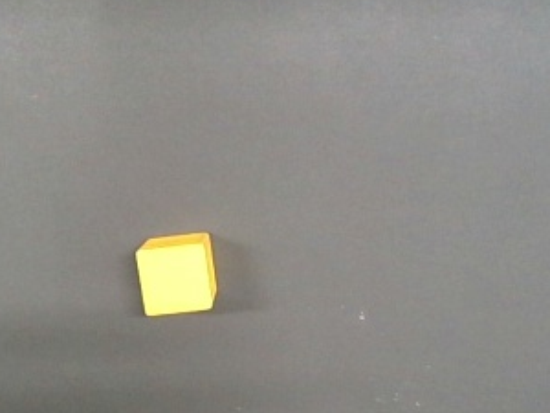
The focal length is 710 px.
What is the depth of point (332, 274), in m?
0.565
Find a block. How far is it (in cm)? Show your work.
Position in the image: (178, 276)
Endpoints: (140, 279), (213, 270)
Size in the image = sqrt((213 - 140)^2 + (279 - 270)^2) = 74 px
Physical size: about 5.3 cm
Distance from the camera = focal length * physical size / size in the image = 710 * 5.3 / 74 = 50.9 cm
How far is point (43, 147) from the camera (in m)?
0.556
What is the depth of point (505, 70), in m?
0.532
